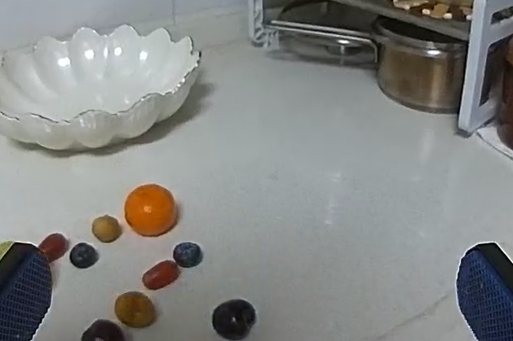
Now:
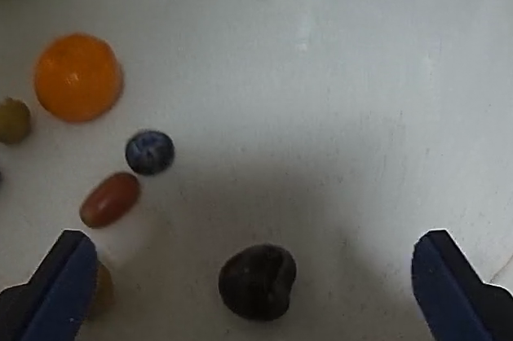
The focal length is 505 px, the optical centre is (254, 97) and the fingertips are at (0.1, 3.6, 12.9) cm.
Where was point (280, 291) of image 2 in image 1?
[244, 325]
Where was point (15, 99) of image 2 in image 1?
[111, 216]
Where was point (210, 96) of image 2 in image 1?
[231, 229]
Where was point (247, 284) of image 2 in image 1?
[225, 319]
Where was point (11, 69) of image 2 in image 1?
[109, 200]
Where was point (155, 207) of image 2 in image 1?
[186, 282]
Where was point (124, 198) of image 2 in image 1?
[168, 274]
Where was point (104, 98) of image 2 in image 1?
[165, 222]
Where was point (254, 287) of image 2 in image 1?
[228, 320]
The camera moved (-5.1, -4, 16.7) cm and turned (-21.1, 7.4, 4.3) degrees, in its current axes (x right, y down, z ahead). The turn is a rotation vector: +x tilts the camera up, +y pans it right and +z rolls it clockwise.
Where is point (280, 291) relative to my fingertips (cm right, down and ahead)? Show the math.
Match in image 1: (244, 325)
Lens distortion: too large to triangulate
Depth by eye ≈ 17.0 cm
Right of the camera ≈ 0.9 cm
Down from the camera ≈ 6.9 cm
Offset = (right, down, depth) − fingertips = (0.9, 6.9, 17.0) − (0.1, 3.6, 12.9) = (0.8, 3.3, 4.1) cm
If I closed now, would that point be between the fingertips? no
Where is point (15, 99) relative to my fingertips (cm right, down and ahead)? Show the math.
Match in image 1: (111, 216)
Lens distortion: too large to triangulate
Depth by eye ≈ 23.5 cm
Right of the camera ≈ -12.1 cm
Down from the camera ≈ 0.1 cm
Offset = (right, down, depth) − fingertips = (-12.1, 0.1, 23.5) − (0.1, 3.6, 12.9) = (-12.2, -3.5, 10.6) cm
If I closed now, would that point be between the fingertips? no
